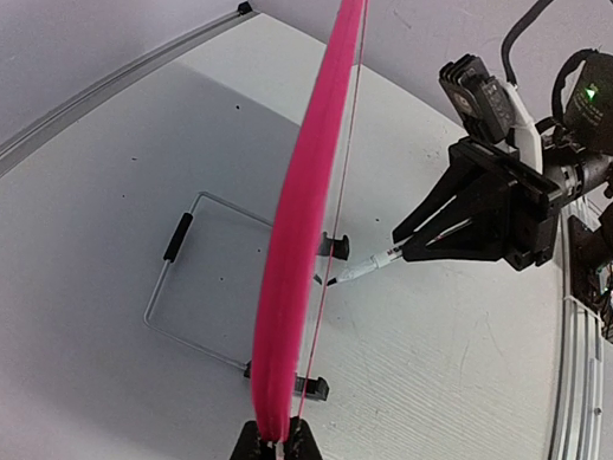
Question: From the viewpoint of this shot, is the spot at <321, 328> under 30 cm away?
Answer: Nope.

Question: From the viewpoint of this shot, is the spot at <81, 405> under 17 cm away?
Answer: Nope.

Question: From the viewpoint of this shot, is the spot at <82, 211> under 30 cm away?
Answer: Nope.

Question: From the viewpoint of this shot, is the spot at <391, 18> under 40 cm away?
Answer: Nope.

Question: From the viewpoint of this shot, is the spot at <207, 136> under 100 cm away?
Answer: Yep.

